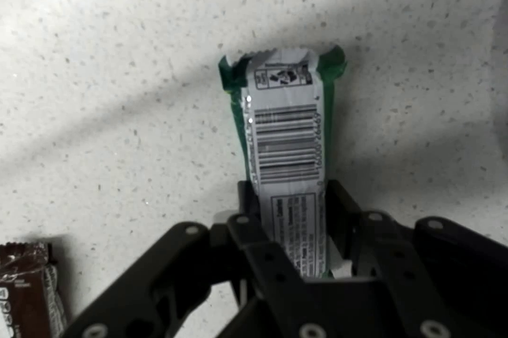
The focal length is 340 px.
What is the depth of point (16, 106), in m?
0.18
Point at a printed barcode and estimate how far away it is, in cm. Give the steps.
Position in the image: (285, 131)
Edge pixels: (284, 107), (290, 181)
Apparent span = sqrt((290 - 284)**2 + (181 - 107)**2) = 74 px
True span ~ 3.3 cm
Depth = focal length * true span / apparent span = 340 * 3.3 / 74 = 15.2 cm
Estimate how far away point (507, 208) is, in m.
0.19
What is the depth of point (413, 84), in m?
0.17
